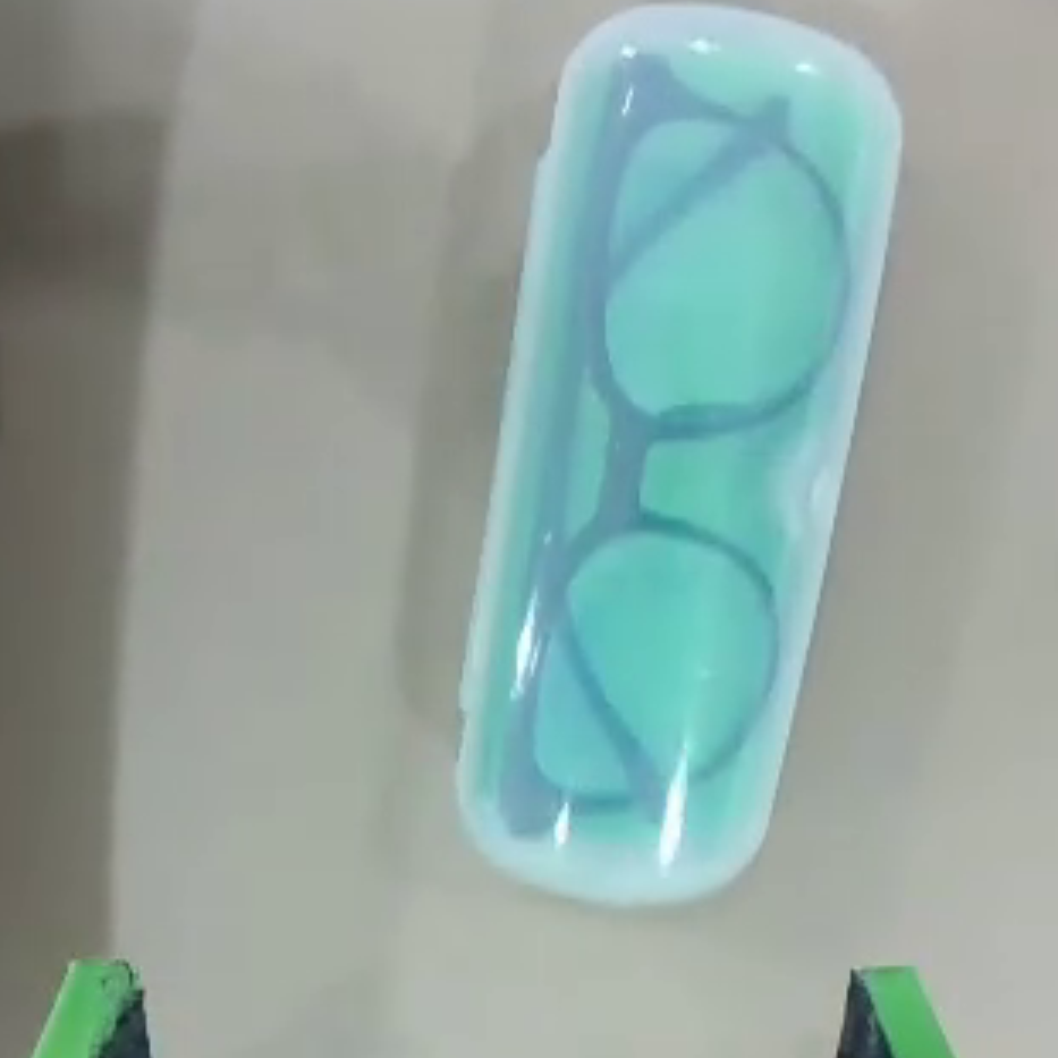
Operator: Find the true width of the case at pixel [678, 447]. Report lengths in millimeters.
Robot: I'd put it at 62 mm.
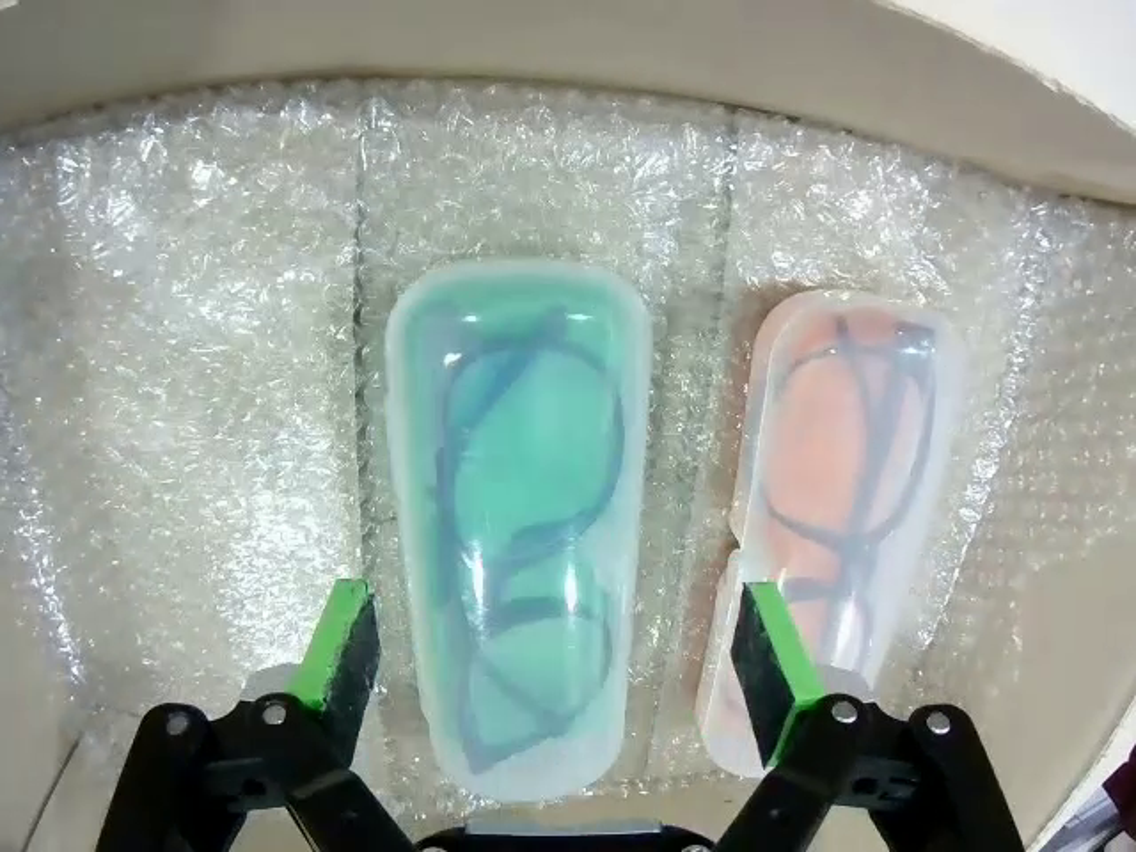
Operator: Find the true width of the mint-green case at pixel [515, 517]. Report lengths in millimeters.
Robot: I'd put it at 67 mm.
